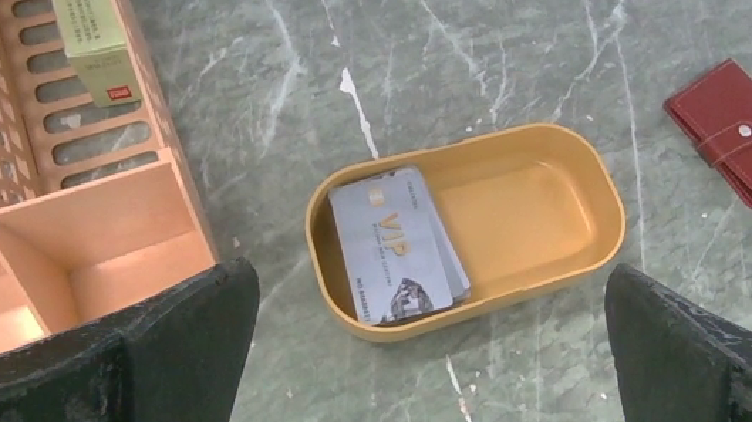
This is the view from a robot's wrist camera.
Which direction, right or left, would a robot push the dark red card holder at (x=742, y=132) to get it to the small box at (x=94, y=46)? left
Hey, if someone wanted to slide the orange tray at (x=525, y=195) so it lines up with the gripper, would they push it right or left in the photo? left
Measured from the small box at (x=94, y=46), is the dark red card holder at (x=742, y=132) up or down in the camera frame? down
